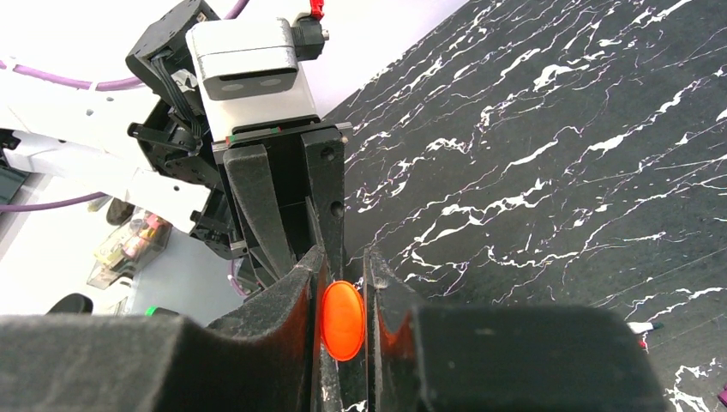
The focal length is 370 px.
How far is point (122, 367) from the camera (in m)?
0.03
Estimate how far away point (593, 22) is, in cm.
42.3
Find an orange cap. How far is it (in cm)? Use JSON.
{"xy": [344, 313], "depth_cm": 12.4}
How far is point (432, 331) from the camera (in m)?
0.03
